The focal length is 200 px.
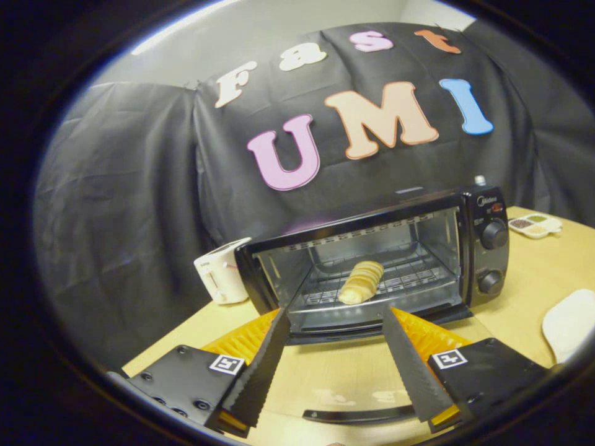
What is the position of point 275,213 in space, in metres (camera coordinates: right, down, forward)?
(-0.089, -0.044, 0.805)

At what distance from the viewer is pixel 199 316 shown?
478 millimetres

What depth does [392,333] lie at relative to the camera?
0.103 meters

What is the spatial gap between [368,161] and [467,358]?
0.671 metres

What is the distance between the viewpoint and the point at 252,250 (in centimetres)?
23.6

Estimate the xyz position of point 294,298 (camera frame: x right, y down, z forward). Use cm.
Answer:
(-0.9, 13.0, 28.6)

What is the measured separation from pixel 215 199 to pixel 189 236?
224mm

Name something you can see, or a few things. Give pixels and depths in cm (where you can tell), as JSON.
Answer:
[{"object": "small divided dish", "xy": [534, 224]}, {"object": "pale bread roll", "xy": [361, 282], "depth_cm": 25.0}, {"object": "white plate", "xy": [572, 322]}, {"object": "wooden table", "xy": [560, 266]}, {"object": "white toaster", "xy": [222, 271], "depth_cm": 47.7}, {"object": "black toaster oven", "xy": [380, 260]}]

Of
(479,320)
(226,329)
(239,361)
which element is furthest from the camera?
(226,329)

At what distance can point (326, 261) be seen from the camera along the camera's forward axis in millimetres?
452

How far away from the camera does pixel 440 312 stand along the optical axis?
7.65 inches

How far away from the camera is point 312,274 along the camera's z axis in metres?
0.391

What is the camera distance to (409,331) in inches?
3.54

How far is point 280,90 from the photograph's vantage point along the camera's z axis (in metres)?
0.677

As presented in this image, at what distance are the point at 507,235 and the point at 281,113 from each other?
82.3 cm

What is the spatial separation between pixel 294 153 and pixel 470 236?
2.192 feet

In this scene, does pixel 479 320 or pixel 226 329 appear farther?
pixel 226 329

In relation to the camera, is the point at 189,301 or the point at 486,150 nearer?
the point at 486,150
